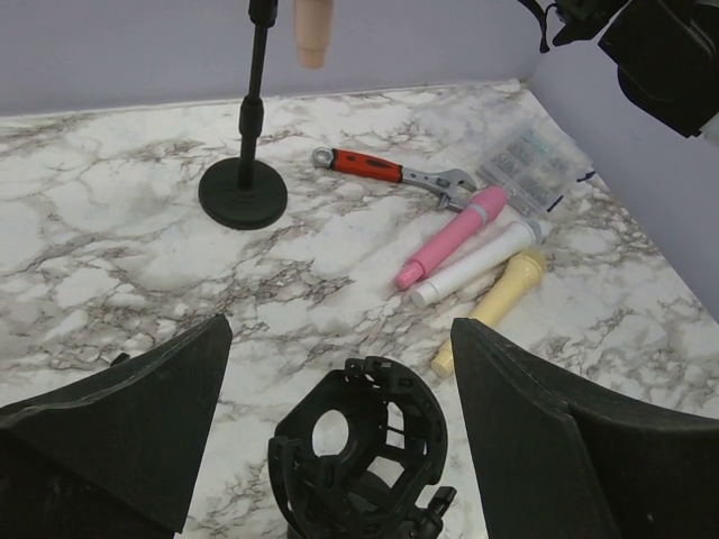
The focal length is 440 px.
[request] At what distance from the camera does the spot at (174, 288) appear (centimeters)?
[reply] 47.8 centimeters or so.
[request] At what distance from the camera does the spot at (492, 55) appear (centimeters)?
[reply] 82.3 centimeters or so.
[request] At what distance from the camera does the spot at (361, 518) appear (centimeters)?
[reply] 22.1 centimeters or so.
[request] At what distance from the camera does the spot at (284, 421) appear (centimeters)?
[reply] 24.8 centimeters or so.
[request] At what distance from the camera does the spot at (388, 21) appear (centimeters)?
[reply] 66.0 centimeters or so.
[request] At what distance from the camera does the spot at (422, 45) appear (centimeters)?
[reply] 72.9 centimeters or so.
